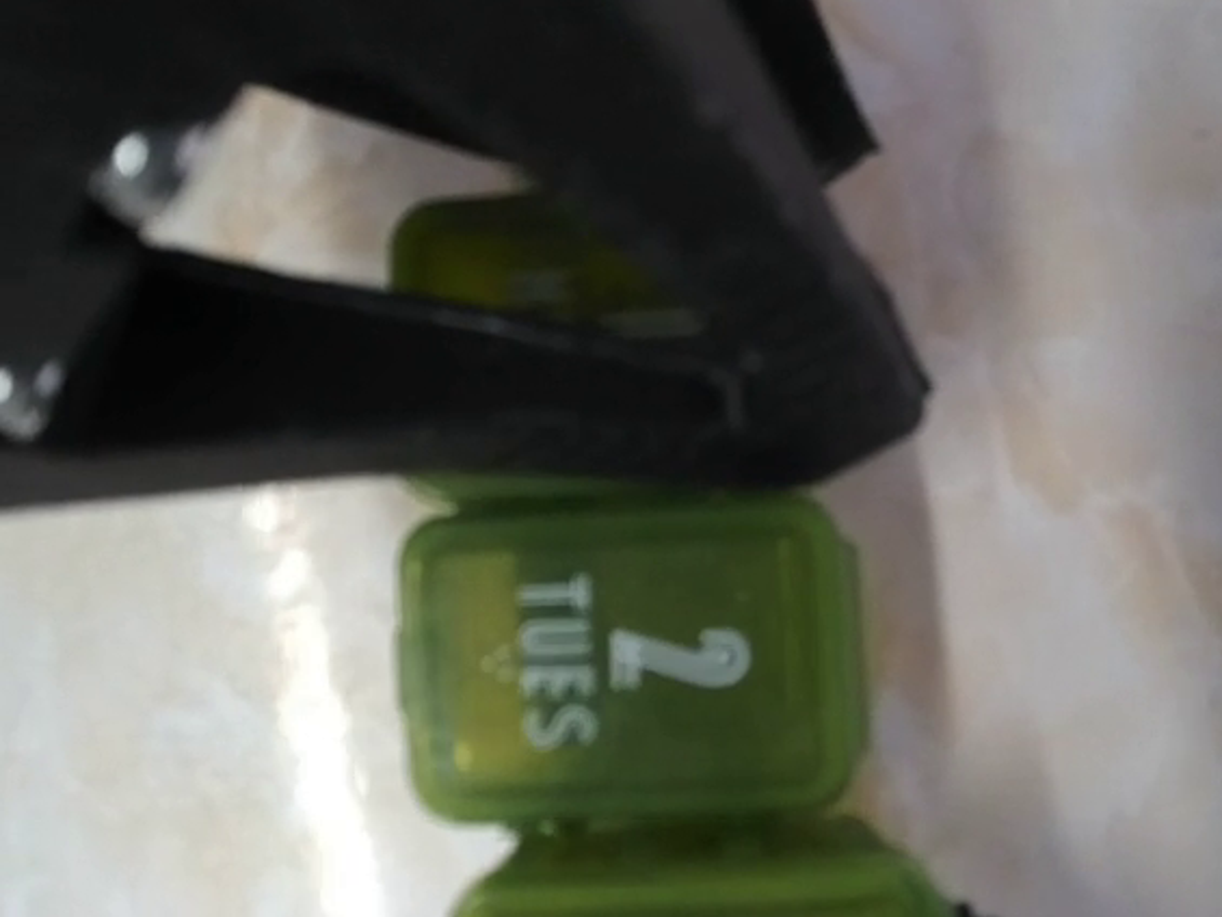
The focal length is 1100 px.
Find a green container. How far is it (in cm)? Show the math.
Pixel: (617, 658)
Opposite edges: (401, 669), (859, 648)
Apparent span = √((859 − 401)² + (669 − 648)²) = 458 px
Real span ≈ 4.2 cm
Depth = focal length × real span / apparent span = 1100 × 4.2 / 458 = 10.1 cm
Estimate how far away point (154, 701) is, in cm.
12.1
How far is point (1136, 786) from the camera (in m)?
0.114
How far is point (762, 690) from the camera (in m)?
0.094
